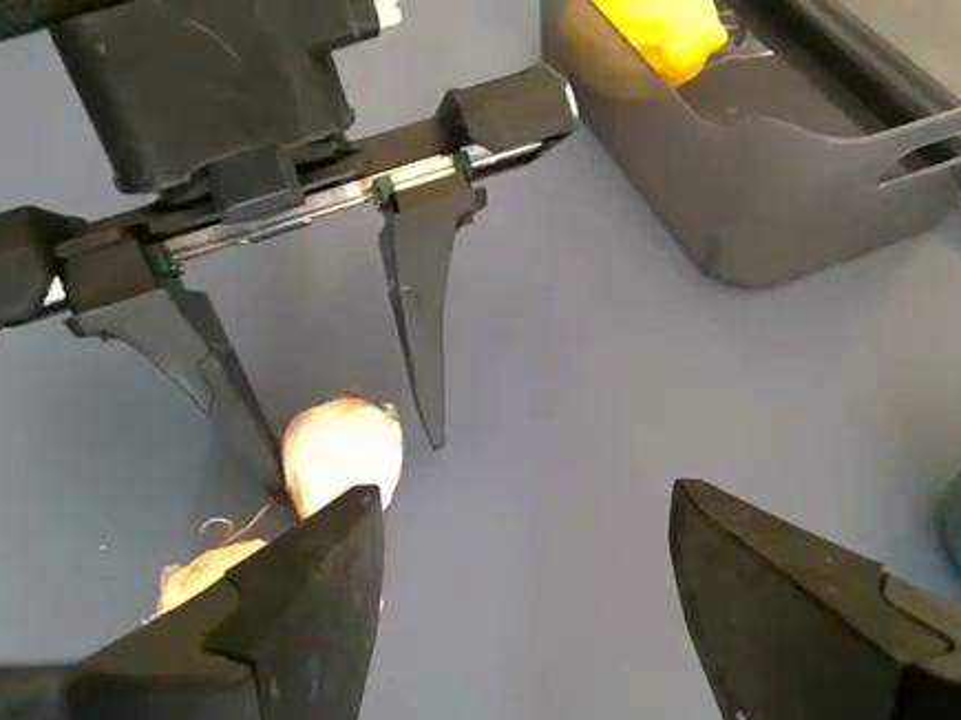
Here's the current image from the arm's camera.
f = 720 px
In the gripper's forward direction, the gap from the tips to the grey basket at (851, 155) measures 14cm.
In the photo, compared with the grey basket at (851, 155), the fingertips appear lower.
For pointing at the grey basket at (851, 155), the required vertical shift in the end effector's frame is up.
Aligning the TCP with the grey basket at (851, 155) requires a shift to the right.
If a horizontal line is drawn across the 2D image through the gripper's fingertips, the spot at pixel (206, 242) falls above it.
